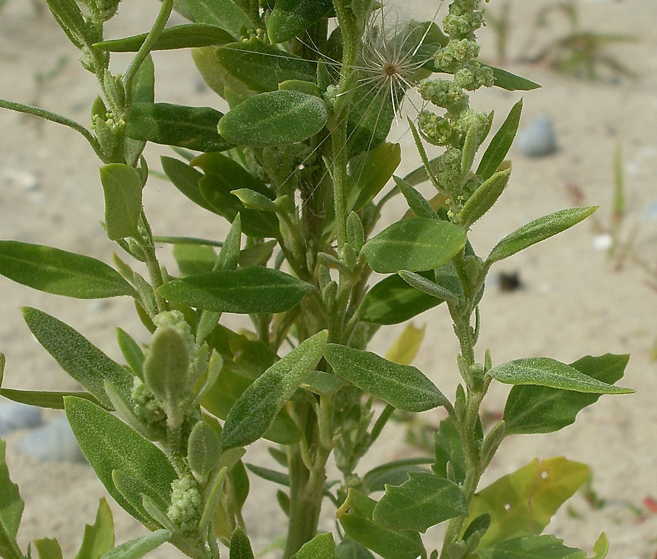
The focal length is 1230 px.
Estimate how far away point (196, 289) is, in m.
0.211
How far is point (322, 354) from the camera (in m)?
0.208
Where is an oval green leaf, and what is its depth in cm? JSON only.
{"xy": [551, 375], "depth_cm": 20.5}
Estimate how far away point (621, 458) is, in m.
0.468
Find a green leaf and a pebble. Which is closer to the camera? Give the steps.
Green leaf: pixel (238, 291), depth: about 21.6 cm
Pebble: pixel (53, 442), depth: about 46.9 cm
Compare the depths: 21.6 < 46.9
Closer to the camera: green leaf
